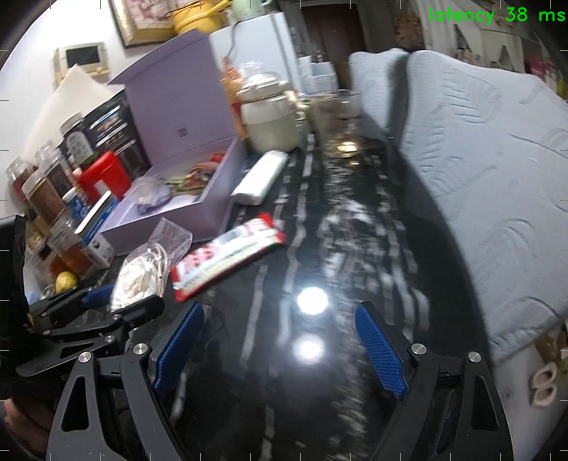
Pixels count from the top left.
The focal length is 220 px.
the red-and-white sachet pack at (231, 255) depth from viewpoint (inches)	9
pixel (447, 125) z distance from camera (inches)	9
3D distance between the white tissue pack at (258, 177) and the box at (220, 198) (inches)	3
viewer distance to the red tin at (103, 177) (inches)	12
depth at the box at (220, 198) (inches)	11
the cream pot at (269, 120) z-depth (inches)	13
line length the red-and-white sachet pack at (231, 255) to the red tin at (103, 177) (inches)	13
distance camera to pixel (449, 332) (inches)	5
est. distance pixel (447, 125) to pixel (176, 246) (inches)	16
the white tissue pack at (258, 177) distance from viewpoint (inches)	12
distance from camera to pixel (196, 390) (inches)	6
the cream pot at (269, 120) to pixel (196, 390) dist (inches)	15
